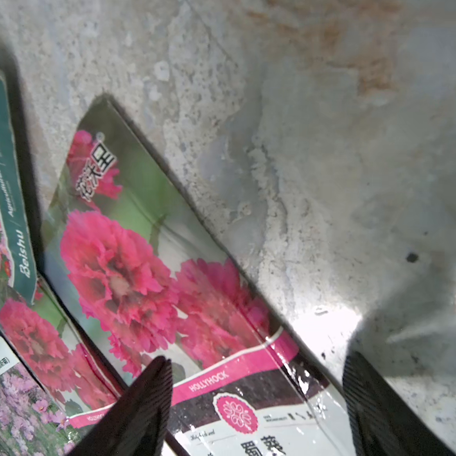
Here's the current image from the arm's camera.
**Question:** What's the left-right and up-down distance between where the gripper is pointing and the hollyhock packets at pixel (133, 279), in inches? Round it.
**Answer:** The gripper is lined up with the hollyhock packets at pixel (133, 279) once it moves 2 inches to the left and 0 inches up.

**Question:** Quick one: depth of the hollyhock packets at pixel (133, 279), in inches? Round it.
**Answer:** The camera is separated from the hollyhock packets at pixel (133, 279) by 5 inches.

